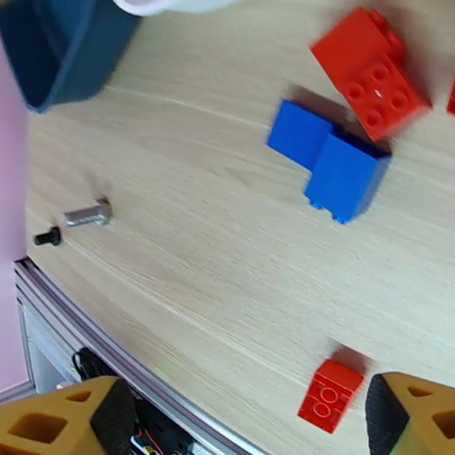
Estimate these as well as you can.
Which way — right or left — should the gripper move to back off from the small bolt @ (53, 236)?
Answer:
Right
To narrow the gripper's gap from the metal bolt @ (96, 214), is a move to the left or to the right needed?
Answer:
Left
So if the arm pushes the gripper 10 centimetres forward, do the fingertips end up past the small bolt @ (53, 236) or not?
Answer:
No
